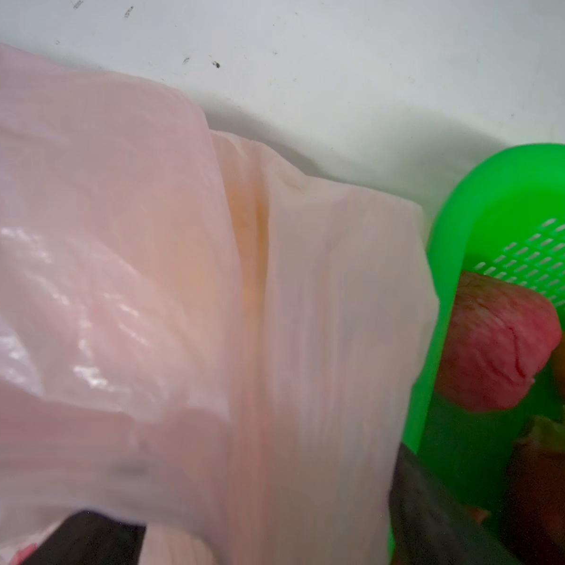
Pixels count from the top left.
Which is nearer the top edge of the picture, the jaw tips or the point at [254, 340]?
The point at [254, 340].
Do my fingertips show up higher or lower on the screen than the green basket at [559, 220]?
Lower.
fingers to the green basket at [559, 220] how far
18.3cm.
